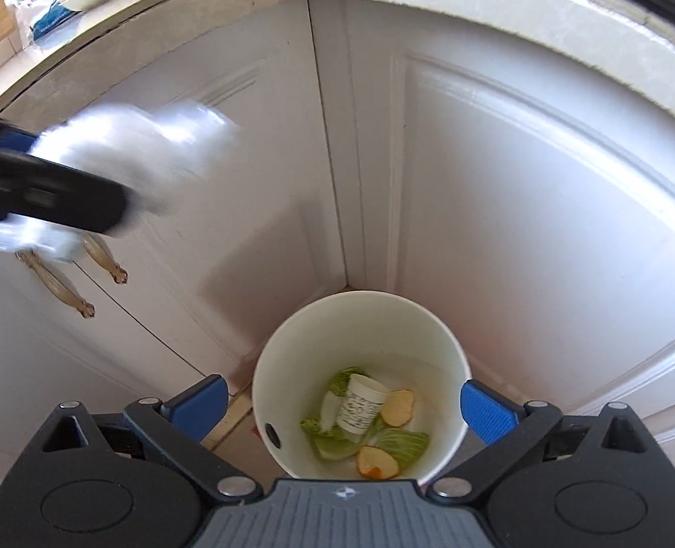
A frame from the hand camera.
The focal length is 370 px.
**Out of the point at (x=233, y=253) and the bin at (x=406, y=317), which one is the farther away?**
Between the bin at (x=406, y=317) and the point at (x=233, y=253), the one that lies farther from the camera is the point at (x=233, y=253).

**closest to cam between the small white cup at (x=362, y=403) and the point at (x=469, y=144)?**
Of the small white cup at (x=362, y=403) and the point at (x=469, y=144), the shallower in depth is the point at (x=469, y=144).

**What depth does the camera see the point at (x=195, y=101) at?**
From where the picture was taken, the point at (x=195, y=101) is about 0.33 metres away.

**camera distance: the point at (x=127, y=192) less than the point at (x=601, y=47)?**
yes

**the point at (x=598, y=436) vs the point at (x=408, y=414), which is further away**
Depth comparison of the point at (x=598, y=436) and the point at (x=408, y=414): the farther is the point at (x=408, y=414).

